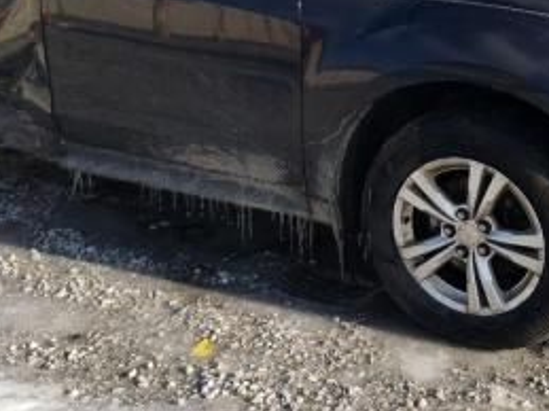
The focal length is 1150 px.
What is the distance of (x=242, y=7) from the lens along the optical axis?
4112mm

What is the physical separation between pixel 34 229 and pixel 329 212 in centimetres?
167

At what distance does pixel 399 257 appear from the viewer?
400 cm

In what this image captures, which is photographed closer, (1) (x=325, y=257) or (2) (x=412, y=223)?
(2) (x=412, y=223)

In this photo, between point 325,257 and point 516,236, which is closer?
point 516,236

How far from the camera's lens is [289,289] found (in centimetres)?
453

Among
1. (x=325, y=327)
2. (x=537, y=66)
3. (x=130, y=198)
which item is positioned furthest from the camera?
(x=130, y=198)

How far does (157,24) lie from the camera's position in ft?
14.3

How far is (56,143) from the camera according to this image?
16.1 ft

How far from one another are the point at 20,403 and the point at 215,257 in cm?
131

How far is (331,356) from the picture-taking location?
3.98m

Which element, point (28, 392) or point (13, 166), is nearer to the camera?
point (28, 392)

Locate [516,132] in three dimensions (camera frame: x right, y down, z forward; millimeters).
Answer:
(780, -235, 3675)

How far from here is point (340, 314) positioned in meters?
4.30

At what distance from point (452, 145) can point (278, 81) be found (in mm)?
706

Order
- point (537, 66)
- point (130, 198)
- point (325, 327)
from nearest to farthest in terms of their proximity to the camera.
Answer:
point (537, 66), point (325, 327), point (130, 198)

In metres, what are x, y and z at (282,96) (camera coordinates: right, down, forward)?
(0.03, -0.39, 4.10)

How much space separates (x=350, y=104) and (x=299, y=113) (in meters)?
0.22

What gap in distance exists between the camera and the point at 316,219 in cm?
422

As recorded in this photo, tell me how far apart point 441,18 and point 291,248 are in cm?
151

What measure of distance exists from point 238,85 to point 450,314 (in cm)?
112

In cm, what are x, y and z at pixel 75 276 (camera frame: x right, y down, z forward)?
(-80, 28, 472)

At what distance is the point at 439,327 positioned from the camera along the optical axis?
3975mm
